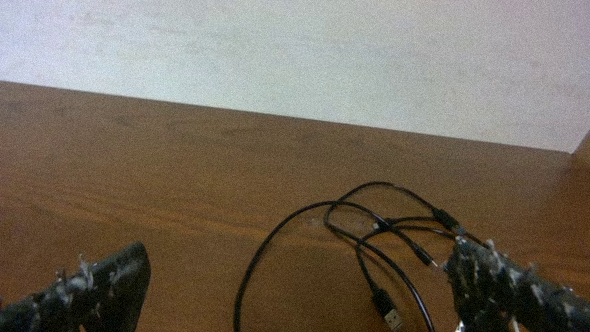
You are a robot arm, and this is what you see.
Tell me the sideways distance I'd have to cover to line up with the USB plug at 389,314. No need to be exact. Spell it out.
Right by eighty-two millimetres
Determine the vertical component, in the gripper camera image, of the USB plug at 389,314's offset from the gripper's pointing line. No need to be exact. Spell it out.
Down by one hundred fifty-one millimetres
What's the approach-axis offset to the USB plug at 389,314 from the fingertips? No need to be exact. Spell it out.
One hundred seven millimetres
